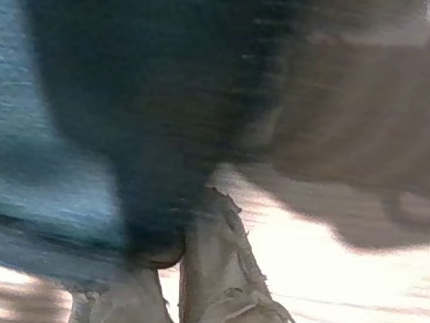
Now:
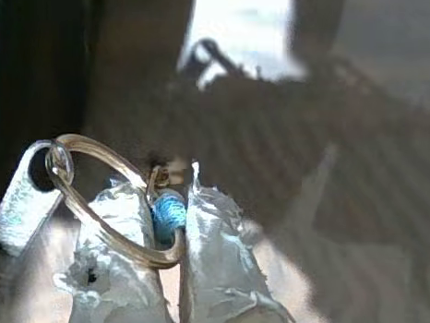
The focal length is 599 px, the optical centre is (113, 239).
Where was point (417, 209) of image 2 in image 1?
out of view
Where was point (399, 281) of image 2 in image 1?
out of view
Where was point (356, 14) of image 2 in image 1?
out of view
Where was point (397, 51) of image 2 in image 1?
out of view
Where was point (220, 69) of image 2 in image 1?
out of view
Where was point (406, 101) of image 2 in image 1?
out of view
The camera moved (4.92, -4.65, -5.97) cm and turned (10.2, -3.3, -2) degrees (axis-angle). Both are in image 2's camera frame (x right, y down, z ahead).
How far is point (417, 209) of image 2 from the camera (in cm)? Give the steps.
Same point in image 1: out of view, so can't triangulate
Estimated depth ≈ 26.0 cm
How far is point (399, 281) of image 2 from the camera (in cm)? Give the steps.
Same point in image 1: out of view, so can't triangulate
Estimated depth ≈ 27.5 cm
